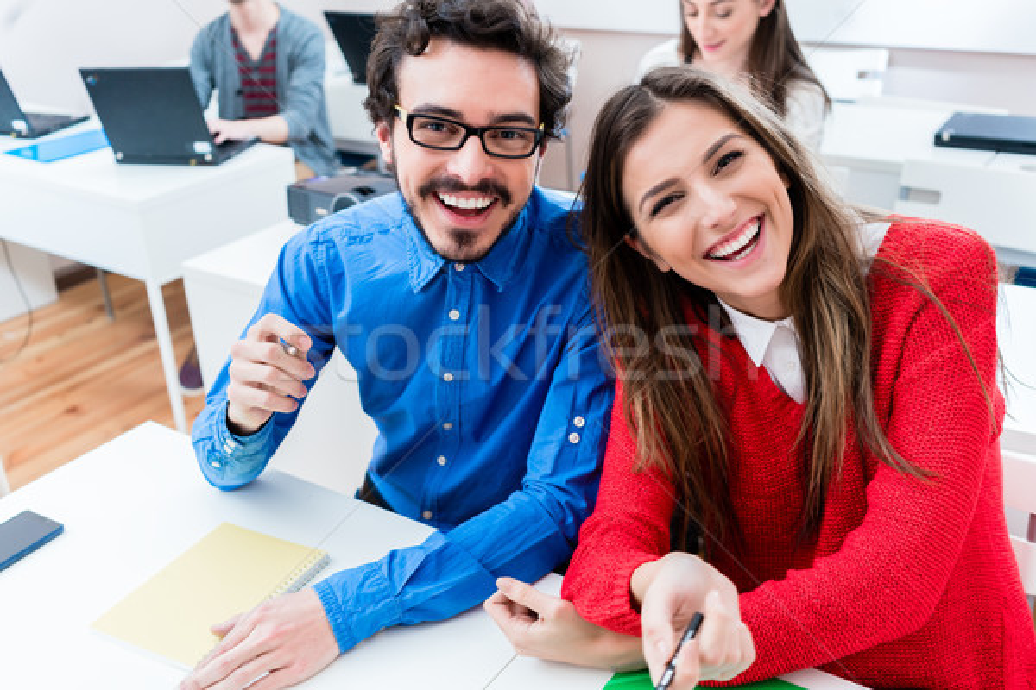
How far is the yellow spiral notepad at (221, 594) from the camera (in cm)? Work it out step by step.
Endpoints: (95, 628), (328, 559)
Actual span: about 26.5 cm
Span in pixels = sqrt((328 - 95)^2 + (628 - 559)^2) = 243 px
Focal length: about 890 px
Depth = focal length * actual span / span in pixels = 890 * 26.5 / 243 = 97.1 cm
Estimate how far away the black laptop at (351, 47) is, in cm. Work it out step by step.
Endpoints: (354, 12), (355, 83)
Actual span: about 23.0 cm
Span in pixels = sqrt((355 - 354)^2 + (83 - 12)^2) = 71 px
Depth = focal length * actual span / span in pixels = 890 * 23.0 / 71 = 288.3 cm
